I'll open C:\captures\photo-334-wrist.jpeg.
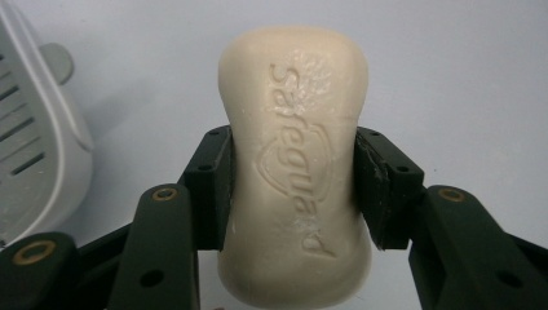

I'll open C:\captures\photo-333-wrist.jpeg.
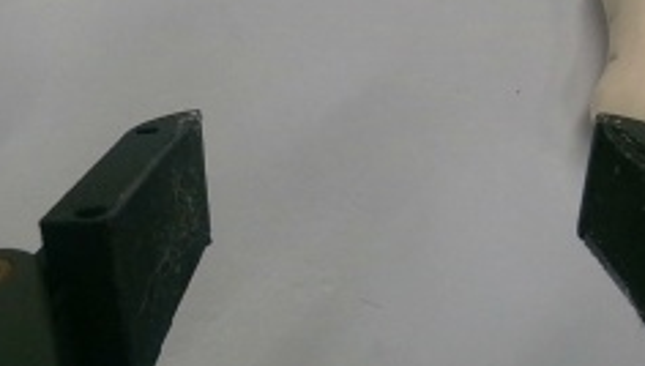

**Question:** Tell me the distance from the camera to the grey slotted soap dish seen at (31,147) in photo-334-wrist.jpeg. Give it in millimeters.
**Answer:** It's 118 mm away.

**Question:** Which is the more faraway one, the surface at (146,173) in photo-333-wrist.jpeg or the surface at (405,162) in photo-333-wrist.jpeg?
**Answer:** My answer is the surface at (405,162) in photo-333-wrist.jpeg.

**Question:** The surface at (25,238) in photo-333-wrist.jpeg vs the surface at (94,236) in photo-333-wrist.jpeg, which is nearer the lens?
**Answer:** The nearer one is the surface at (94,236) in photo-333-wrist.jpeg.

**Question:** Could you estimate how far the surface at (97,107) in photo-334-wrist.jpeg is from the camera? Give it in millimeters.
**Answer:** About 163 mm.

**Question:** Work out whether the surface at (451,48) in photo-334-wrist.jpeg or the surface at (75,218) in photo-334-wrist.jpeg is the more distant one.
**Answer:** The surface at (451,48) in photo-334-wrist.jpeg is further.

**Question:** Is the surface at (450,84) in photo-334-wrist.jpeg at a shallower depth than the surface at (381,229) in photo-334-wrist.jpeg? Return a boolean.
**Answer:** False

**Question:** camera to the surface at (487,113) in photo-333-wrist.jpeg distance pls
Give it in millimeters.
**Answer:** 214 mm, roughly.

